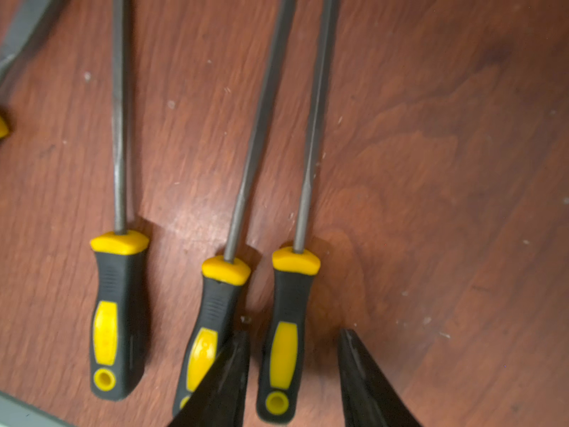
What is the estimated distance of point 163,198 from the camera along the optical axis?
3.72 inches

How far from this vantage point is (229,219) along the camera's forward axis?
0.093m

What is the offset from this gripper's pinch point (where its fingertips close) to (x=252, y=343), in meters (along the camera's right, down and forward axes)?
(-0.019, 0.001, 0.006)

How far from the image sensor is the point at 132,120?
3.56 inches

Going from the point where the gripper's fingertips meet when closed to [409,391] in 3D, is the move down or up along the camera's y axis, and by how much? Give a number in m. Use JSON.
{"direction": "down", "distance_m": 0.020}

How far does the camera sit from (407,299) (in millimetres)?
91

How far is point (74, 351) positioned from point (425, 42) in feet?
0.592

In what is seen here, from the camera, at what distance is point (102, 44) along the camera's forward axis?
8.7 cm

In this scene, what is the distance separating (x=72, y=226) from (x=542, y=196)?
0.583 feet

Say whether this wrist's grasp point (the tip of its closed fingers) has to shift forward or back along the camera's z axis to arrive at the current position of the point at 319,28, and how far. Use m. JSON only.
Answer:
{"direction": "back", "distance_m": 0.017}

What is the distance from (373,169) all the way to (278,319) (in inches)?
2.39

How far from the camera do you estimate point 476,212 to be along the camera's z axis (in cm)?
8.3

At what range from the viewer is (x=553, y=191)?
7.9 cm

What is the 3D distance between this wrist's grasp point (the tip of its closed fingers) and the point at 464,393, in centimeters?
7.2

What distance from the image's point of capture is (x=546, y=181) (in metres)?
0.078

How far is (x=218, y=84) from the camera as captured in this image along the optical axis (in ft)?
0.278

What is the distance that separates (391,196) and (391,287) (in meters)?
0.033

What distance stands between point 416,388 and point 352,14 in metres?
0.135

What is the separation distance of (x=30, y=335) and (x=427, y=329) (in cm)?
17.0

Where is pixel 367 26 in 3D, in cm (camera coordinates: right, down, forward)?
(2.7, -5.7, 7.6)

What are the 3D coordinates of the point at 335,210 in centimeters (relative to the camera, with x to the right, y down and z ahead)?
(1.9, -0.1, 8.8)

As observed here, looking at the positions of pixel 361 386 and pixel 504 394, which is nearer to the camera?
pixel 361 386

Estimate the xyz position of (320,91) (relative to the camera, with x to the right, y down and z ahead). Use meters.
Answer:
(0.013, -0.039, 0.081)

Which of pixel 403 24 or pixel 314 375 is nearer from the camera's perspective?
pixel 403 24
